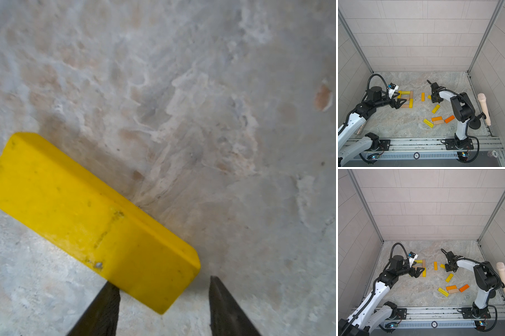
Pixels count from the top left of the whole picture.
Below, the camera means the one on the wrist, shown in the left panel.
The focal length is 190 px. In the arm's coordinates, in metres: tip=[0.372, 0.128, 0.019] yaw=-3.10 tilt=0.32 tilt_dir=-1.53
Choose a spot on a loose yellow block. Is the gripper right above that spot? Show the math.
Loose yellow block: at (87, 215)
Spot straight below the gripper: (162, 277)
Offset right in the image: about -0.030 m
Offset up in the image: about 0.039 m
Image right, in the arm's axes = (cos(yaw), sin(yaw)) = (cos(-3.10), sin(-3.10)) = (-0.999, -0.042)
Image up, in the arm's axes = (-sin(yaw), cos(yaw)) = (0.042, -0.999)
Move = offset right * image right + offset up * image up = -0.030 * (-0.999, -0.042) + 0.039 * (0.042, -0.999) = (0.032, -0.038) m
New position = tip + move = (0.372, 0.128) + (0.032, -0.038) = (0.404, 0.090) m
Distance to move = sqrt(0.032^2 + (-0.038)^2) = 0.050 m
Lined up (within 0.02 m)? 0.050 >= 0.02, so no
